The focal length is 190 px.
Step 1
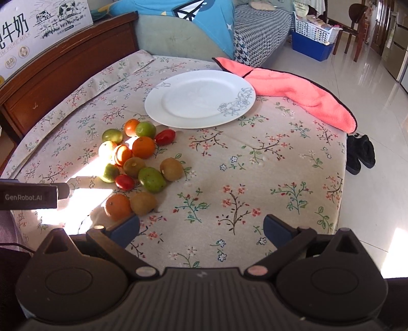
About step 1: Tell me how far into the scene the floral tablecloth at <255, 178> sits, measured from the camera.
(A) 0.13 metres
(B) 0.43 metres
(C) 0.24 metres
(C) 0.24 metres
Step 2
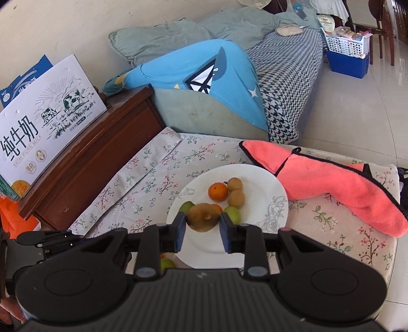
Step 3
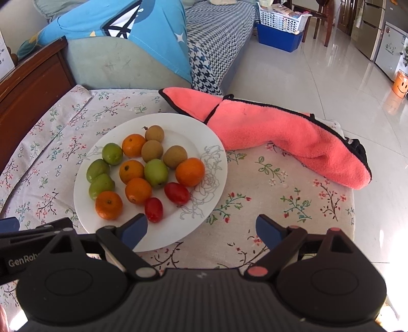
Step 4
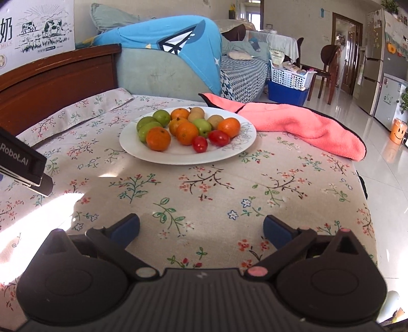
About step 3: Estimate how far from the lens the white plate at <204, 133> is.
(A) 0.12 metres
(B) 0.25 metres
(B) 0.25 metres
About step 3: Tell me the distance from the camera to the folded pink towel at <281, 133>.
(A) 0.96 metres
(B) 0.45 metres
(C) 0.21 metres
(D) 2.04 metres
(C) 0.21 metres
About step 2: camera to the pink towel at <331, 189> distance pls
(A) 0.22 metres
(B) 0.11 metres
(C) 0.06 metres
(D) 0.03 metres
(A) 0.22 metres
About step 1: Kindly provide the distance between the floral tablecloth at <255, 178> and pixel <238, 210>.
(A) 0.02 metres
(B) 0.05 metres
(B) 0.05 metres
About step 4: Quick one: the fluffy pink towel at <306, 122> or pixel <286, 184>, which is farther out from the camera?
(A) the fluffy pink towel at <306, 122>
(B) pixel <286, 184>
(A) the fluffy pink towel at <306, 122>
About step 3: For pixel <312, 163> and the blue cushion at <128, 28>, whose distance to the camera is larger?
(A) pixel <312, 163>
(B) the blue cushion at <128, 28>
(B) the blue cushion at <128, 28>
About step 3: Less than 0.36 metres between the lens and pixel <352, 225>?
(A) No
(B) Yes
(B) Yes
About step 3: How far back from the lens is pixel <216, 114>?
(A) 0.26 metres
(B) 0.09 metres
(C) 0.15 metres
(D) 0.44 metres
(A) 0.26 metres
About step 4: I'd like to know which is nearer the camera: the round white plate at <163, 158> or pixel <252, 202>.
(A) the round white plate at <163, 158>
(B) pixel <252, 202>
(B) pixel <252, 202>
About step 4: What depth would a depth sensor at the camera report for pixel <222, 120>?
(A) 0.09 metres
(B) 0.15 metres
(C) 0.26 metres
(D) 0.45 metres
(C) 0.26 metres
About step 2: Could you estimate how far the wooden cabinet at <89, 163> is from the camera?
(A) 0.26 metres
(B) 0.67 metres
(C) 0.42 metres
(C) 0.42 metres
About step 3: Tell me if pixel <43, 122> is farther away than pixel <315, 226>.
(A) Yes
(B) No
(A) Yes
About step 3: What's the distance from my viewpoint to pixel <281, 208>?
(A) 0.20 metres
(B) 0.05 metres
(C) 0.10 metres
(A) 0.20 metres
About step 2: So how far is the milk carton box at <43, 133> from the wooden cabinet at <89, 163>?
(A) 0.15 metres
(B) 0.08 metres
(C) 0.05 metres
(A) 0.15 metres
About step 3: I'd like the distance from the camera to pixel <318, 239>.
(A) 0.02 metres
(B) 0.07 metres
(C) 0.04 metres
(B) 0.07 metres
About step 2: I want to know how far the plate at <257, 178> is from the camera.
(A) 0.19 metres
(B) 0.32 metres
(B) 0.32 metres
